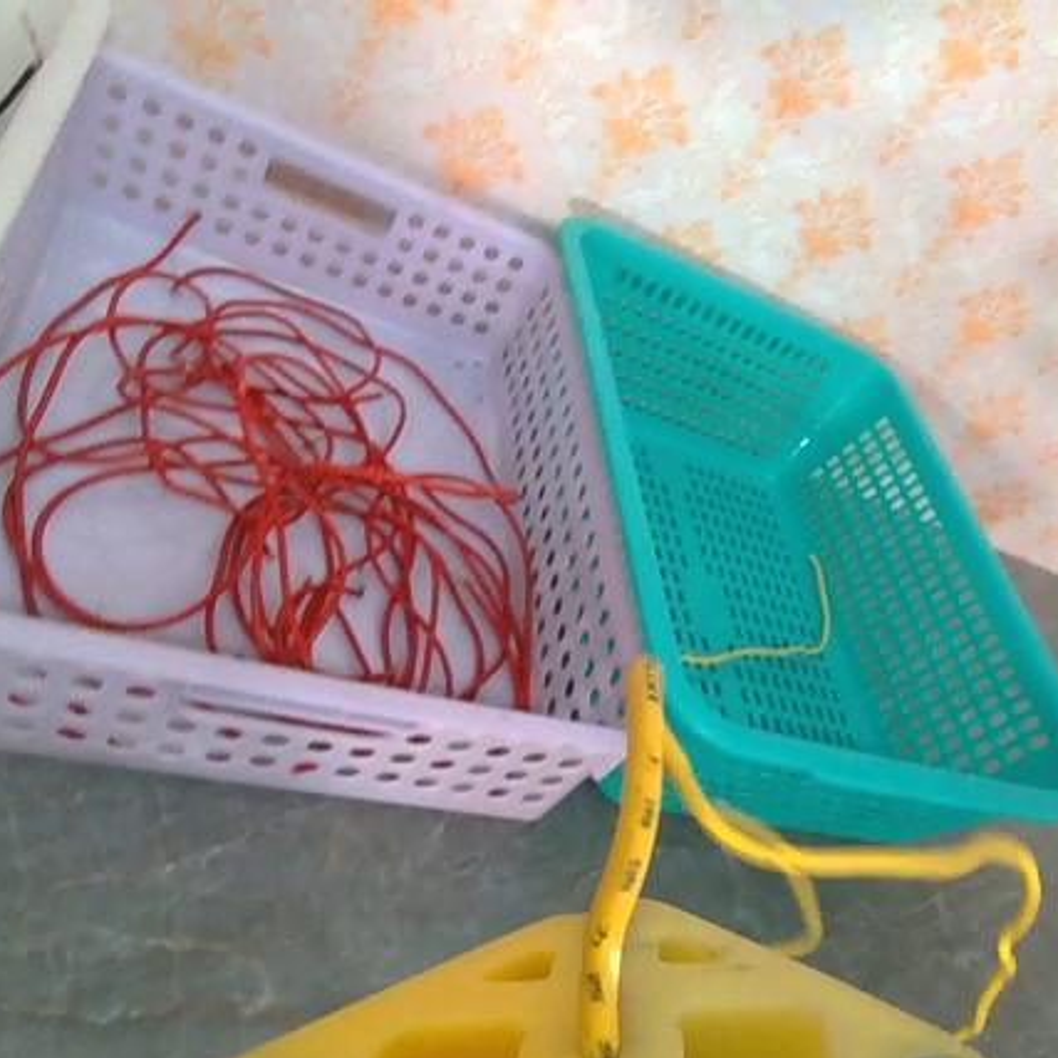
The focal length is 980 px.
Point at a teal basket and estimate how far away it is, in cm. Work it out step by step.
Pixel: (920, 571)
Edges: (620, 231), (938, 834)
Size in the image = sqrt((938 - 620)^2 + (834 - 231)^2) = 682 px
Actual size: about 37.0 cm
Depth = focal length * actual size / size in the image = 980 * 37.0 / 682 = 53.2 cm
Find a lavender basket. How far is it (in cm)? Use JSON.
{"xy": [201, 707], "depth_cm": 29.6}
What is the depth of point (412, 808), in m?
0.376
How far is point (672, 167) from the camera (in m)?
0.564
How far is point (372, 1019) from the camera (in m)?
0.070
